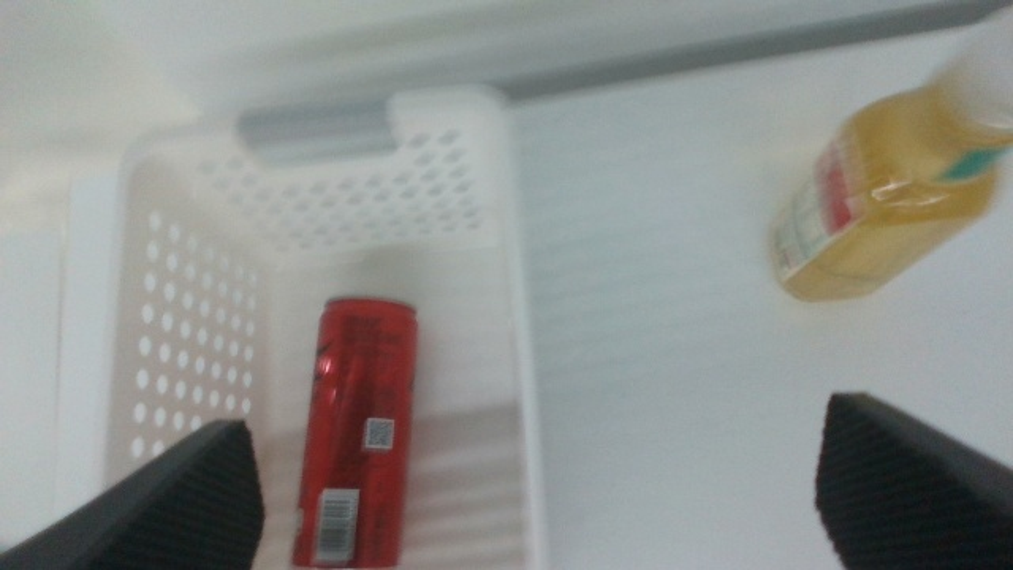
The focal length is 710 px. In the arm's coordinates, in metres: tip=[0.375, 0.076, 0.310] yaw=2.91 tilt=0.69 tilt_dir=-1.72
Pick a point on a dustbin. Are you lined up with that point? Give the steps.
Dustbin: pixel (368, 200)
Where the gripper would land if lowered straight down: (567, 493)
Error right in the picture ≈ -0.098 m
Error up in the picture ≈ 0.159 m
Picture right, in the arm's axes = (cos(yaw), sin(yaw)) = (cos(2.91), sin(2.91)) = (-0.973, 0.230)
Picture up, in the arm's axes = (-sin(yaw), cos(yaw)) = (-0.230, -0.973)
Move = error right × picture right + error up × picture up = -0.098 × (-0.973, 0.230) + 0.159 × (-0.230, -0.973) = (0.059, -0.177) m
New position = tip + move = (0.375, 0.076) + (0.059, -0.177) = (0.434, -0.101) m
Length of the move = √(0.059² + (-0.177)²) = 0.187 m
Lined up (within 0.02 m)? 0.187 ≥ 0.02, so no
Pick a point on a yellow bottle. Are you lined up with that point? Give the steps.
Yellow bottle: pixel (887, 200)
Where the gripper would land if lowered straight down: (567, 493)
Error right in the picture ≈ 0.145 m
Error up in the picture ≈ 0.111 m
Picture right, in the arm's axes = (cos(yaw), sin(yaw)) = (cos(2.91), sin(2.91)) = (-0.973, 0.230)
Picture up, in the arm's axes = (-sin(yaw), cos(yaw)) = (-0.230, -0.973)
Move = error right × picture right + error up × picture up = 0.145 × (-0.973, 0.230) + 0.111 × (-0.230, -0.973) = (-0.167, -0.075) m
New position = tip + move = (0.375, 0.076) + (-0.167, -0.075) = (0.208, 0.001) m
Length of the move = √((-0.167)² + (-0.075)²) = 0.183 m
Lined up (within 0.02 m)? 0.183 ≥ 0.02, so no
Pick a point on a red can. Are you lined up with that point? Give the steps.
Red can: pixel (356, 431)
Where the gripper would land if lowered straight down: (567, 493)
Error right in the picture ≈ -0.103 m
Error up in the picture ≈ 0.033 m
Picture right, in the arm's axes = (cos(yaw), sin(yaw)) = (cos(2.91), sin(2.91)) = (-0.973, 0.230)
Picture up, in the arm's axes = (-sin(yaw), cos(yaw)) = (-0.230, -0.973)
Move = error right × picture right + error up × picture up = -0.103 × (-0.973, 0.230) + 0.033 × (-0.230, -0.973) = (0.093, -0.056) m
New position = tip + move = (0.375, 0.076) + (0.093, -0.056) = (0.468, 0.020) m
Length of the move = √(0.093² + (-0.056)²) = 0.109 m
Lined up (within 0.02 m)? 0.109 ≥ 0.02, so no
